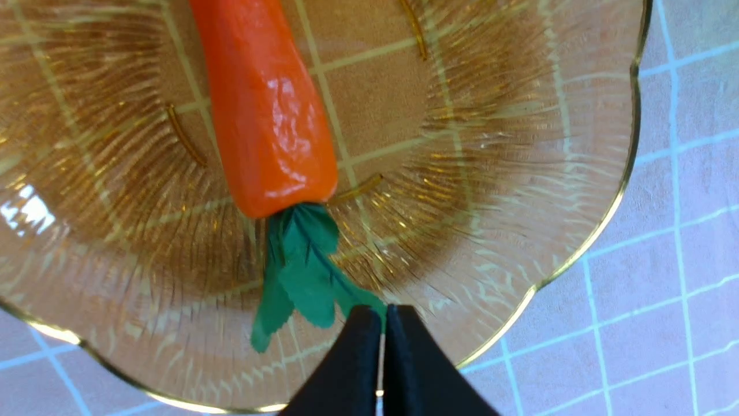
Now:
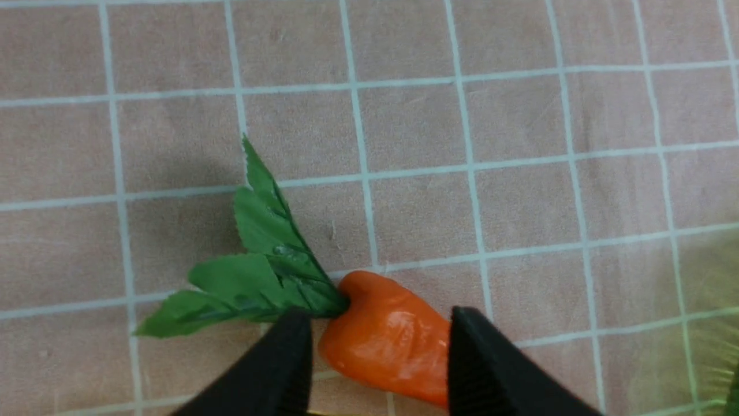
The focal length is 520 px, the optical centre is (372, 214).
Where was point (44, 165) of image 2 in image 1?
out of view
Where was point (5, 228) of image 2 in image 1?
out of view
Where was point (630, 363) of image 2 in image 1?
out of view
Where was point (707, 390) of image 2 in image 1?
out of view
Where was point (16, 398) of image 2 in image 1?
out of view
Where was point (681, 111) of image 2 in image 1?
out of view
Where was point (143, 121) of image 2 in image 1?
out of view
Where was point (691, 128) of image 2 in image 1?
out of view
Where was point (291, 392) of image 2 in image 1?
on the gripper
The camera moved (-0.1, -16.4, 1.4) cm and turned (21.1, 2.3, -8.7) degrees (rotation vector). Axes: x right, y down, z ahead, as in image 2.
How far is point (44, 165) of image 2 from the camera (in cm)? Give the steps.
Same point in image 1: out of view, so can't triangulate
Depth ≈ 19.1 cm
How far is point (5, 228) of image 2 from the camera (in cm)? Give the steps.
Same point in image 1: out of view, so can't triangulate
Depth ≈ 18.6 cm
